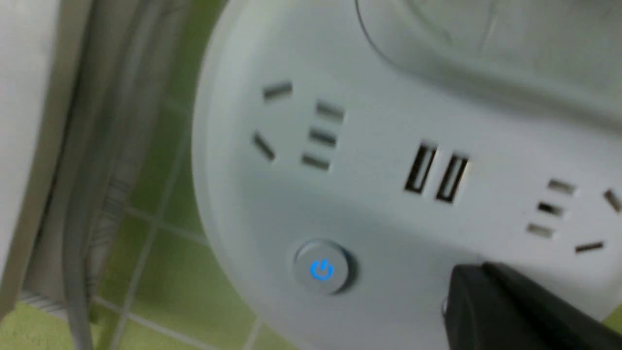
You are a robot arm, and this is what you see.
**How far are point x=543, y=67 and the lit button at x=321, y=268 from each other? (Use "NOT_FOUND" if it's out of view.)**
It comes to 75 mm.

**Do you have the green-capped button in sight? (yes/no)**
No.

